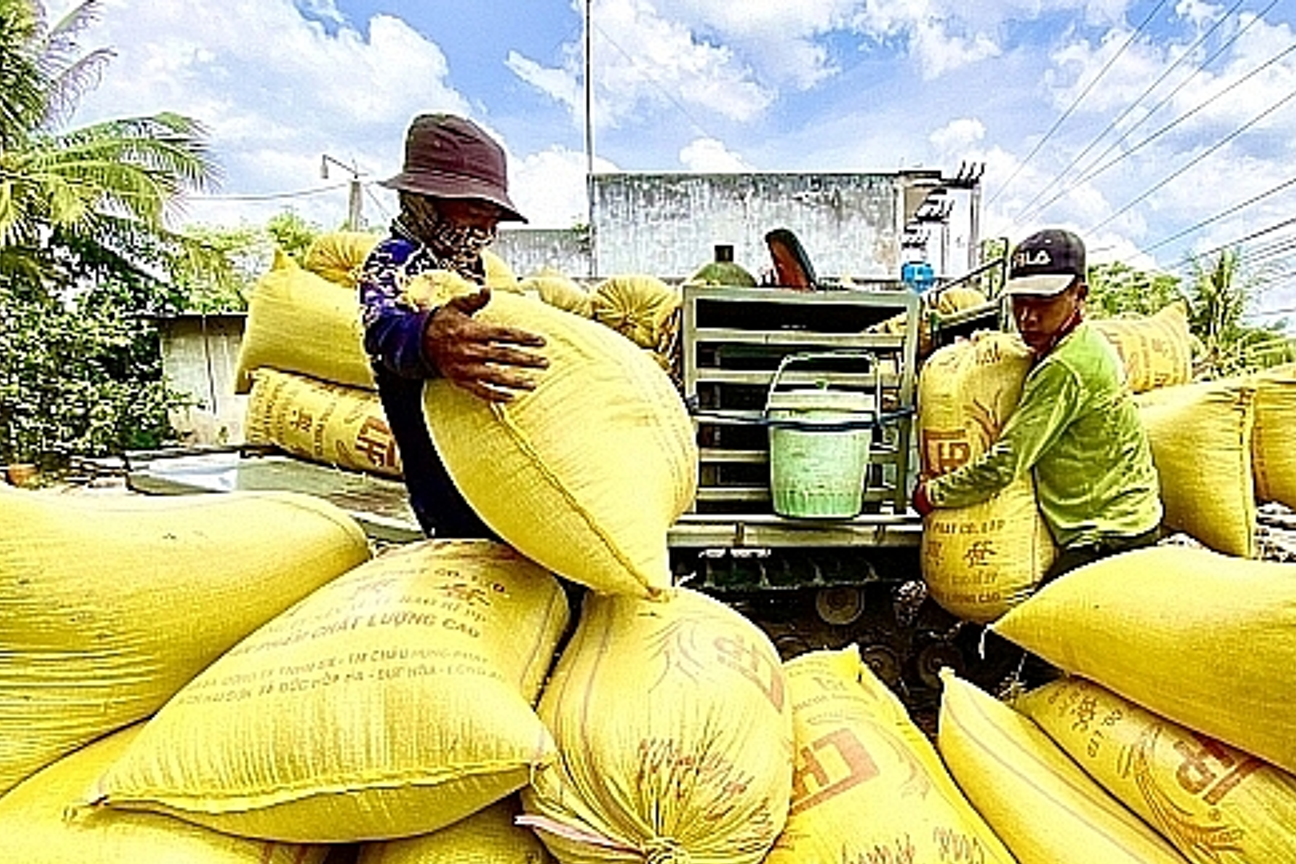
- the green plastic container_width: 1.0 feet
